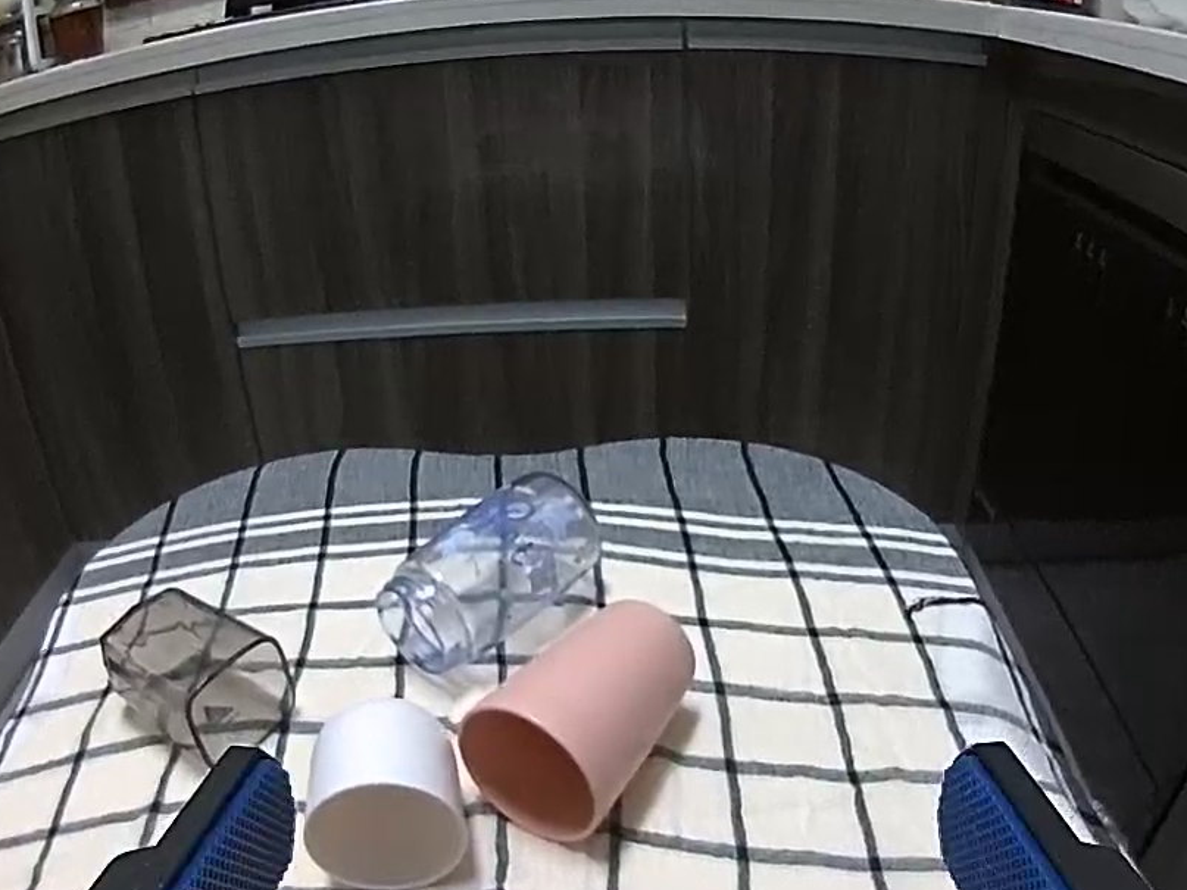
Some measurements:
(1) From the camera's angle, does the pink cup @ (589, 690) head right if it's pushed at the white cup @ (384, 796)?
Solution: no
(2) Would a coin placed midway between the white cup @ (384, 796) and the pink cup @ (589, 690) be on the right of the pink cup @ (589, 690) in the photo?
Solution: no
